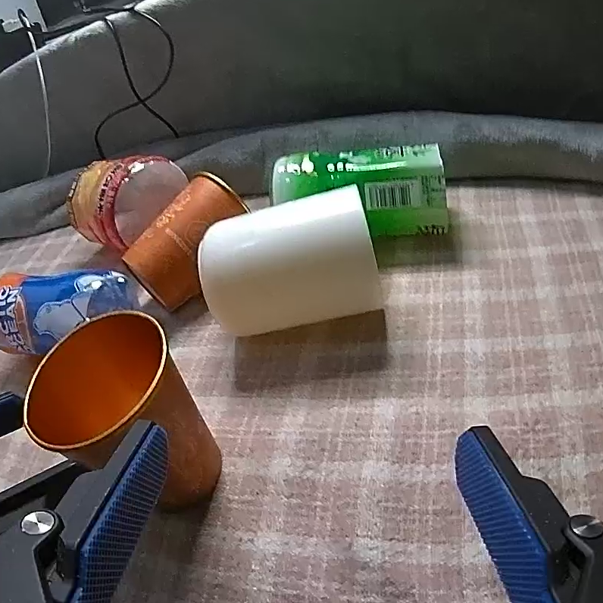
<question>In the real world, how wide is the white cup at pixel <298, 262>?
Options: 5 cm | 9 cm | 19 cm | 2 cm</question>
<answer>9 cm</answer>
<question>Could you estimate how far the white cup at pixel <298, 262> is from the camera?
Options: 13 cm | 24 cm</question>
<answer>24 cm</answer>
